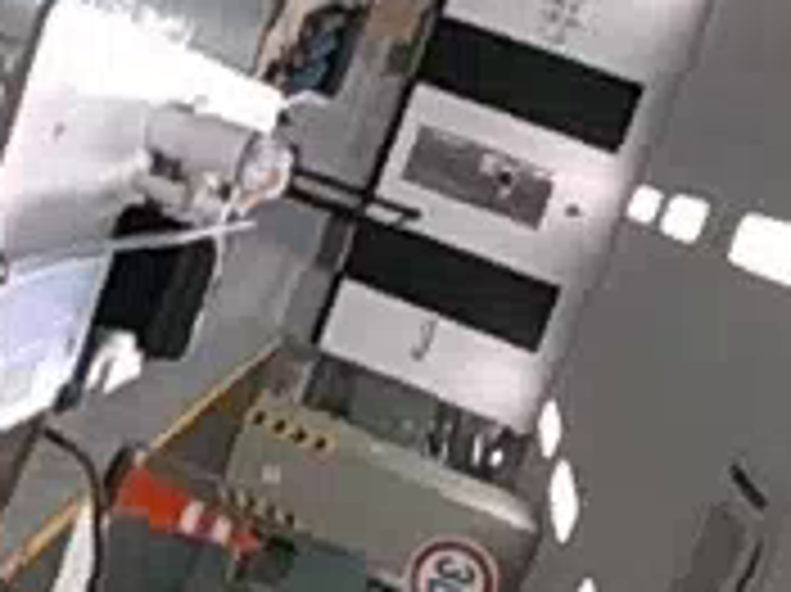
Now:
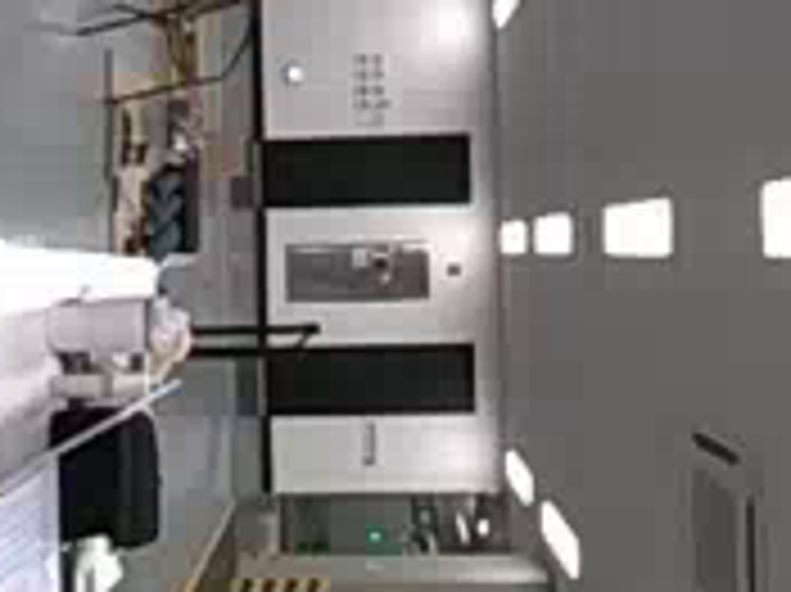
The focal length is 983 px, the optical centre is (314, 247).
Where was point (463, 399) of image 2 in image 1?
[529, 336]
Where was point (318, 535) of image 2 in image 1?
[342, 400]
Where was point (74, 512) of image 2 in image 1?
[111, 305]
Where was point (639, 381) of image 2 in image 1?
[704, 393]
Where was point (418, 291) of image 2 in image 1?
[529, 217]
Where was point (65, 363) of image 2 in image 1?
[156, 162]
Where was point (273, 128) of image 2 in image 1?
[455, 6]
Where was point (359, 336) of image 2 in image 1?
[456, 238]
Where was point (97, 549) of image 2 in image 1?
[122, 345]
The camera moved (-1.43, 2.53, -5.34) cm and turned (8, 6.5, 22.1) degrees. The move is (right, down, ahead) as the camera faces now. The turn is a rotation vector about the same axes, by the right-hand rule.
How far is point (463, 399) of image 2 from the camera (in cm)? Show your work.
Match in image 1: (529, 336)
Lens distortion: small
Corrected for the turn = (529, 336) rotated by (-8, -6.5, -22.1) degrees = (463, 404)
Disparity in y = 404 - 399 = 5 px, too small to triangulate
Estimated depth ≈ 769.2 cm
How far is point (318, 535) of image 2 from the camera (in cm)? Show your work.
Match in image 1: (342, 400)
Lens distortion: small
Corrected for the turn = (342, 400) rotated by (-8, -6.5, -22.1) degrees = (316, 540)
Disparity in y = 540 - 535 = 5 px, too small to triangulate
Estimated depth ≈ 792.7 cm
